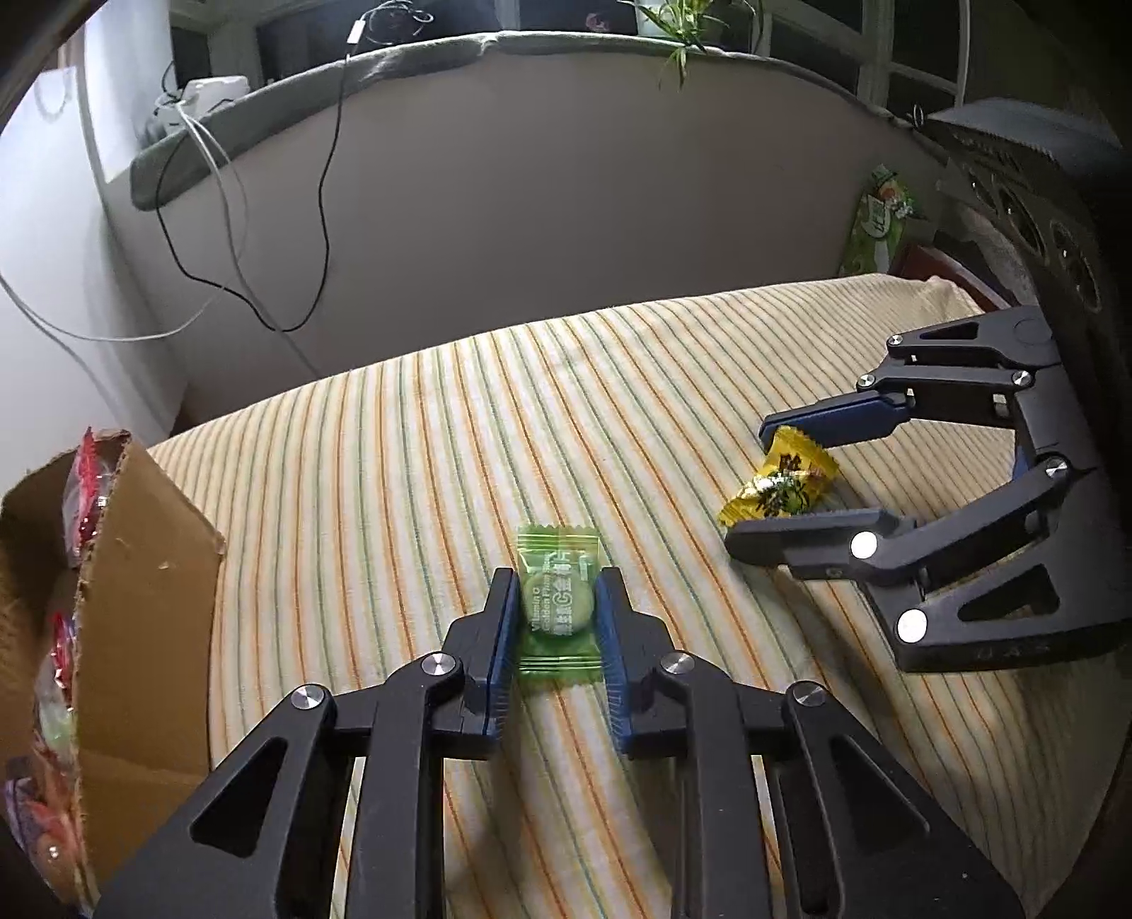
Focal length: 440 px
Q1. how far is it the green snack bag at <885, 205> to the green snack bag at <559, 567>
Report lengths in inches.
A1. 36.4

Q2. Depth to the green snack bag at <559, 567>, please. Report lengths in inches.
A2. 5.0

